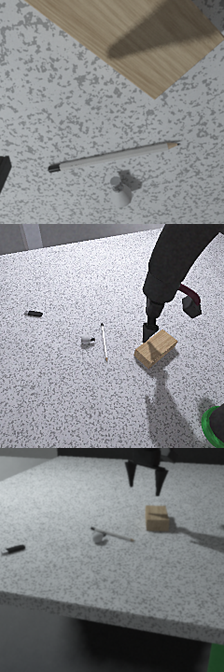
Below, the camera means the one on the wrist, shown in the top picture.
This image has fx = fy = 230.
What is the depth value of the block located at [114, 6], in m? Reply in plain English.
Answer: The distance between the lens and the block located at [114, 6] is 0.118 m.
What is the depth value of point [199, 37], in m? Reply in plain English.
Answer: The distance between the lens and point [199, 37] is 0.130 m.
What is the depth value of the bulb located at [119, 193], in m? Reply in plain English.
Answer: The distance between the lens and the bulb located at [119, 193] is 0.238 m.
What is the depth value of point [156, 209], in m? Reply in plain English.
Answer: The distance between the lens and point [156, 209] is 0.293 m.
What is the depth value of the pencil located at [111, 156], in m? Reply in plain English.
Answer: The distance between the lens and the pencil located at [111, 156] is 0.223 m.
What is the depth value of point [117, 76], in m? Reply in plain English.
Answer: The distance between the lens and point [117, 76] is 0.176 m.
